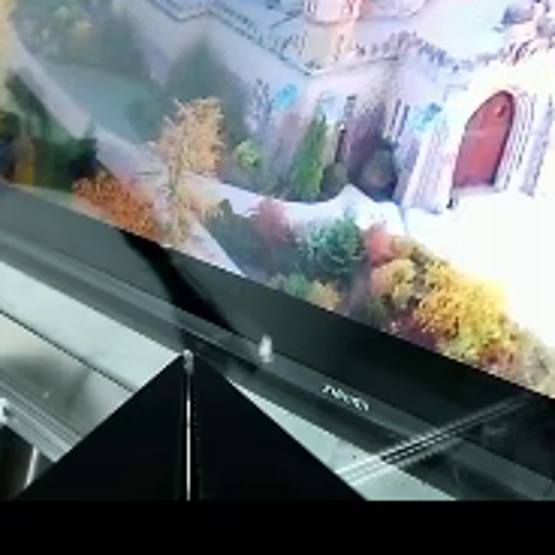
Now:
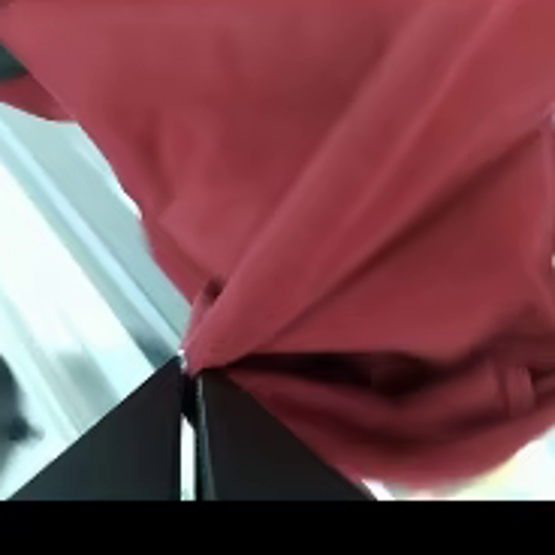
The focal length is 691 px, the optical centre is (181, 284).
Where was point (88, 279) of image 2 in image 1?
out of view
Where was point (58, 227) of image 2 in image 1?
out of view
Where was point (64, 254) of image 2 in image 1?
out of view
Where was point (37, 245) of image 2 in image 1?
out of view
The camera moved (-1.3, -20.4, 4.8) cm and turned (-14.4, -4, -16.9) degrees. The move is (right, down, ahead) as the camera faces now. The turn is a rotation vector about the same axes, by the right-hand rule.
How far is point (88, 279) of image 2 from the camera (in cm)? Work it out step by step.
Match in image 1: out of view, so can't triangulate
Depth by eye ≈ 52.9 cm
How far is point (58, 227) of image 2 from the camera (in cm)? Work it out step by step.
Match in image 1: out of view, so can't triangulate
Depth by eye ≈ 55.3 cm
